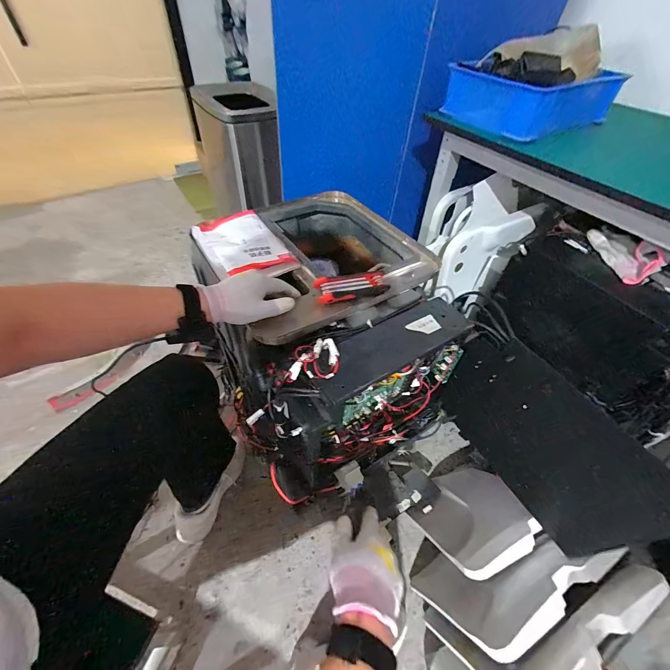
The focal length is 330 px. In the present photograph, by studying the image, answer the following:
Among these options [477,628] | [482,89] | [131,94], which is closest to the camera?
[477,628]

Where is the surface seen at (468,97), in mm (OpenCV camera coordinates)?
(278, -493, 678)

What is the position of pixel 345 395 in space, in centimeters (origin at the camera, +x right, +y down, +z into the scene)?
(1.3, 8.0, 43.0)

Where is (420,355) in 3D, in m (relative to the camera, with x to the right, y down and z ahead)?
(0.125, 0.030, 0.473)

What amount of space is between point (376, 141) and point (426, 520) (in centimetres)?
115.0

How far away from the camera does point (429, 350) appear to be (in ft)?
1.564

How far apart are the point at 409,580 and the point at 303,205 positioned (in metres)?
0.940

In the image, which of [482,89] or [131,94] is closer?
[482,89]

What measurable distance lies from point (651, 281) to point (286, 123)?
1049 mm

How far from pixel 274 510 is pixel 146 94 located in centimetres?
217.2

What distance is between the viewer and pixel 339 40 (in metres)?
0.770

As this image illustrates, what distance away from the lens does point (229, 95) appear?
1111 millimetres

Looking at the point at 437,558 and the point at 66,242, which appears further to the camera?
the point at 66,242

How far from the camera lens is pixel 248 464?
2.931 ft

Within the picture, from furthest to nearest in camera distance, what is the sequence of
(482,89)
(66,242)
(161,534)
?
(66,242), (161,534), (482,89)

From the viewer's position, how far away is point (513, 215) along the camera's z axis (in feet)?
2.768

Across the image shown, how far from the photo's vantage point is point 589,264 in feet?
2.248

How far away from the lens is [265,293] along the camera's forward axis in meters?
0.485

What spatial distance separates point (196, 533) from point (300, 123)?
3.996 ft

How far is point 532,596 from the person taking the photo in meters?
0.567

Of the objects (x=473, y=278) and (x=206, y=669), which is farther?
(x=473, y=278)

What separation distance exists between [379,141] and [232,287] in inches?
35.27

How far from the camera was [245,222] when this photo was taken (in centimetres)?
66.2
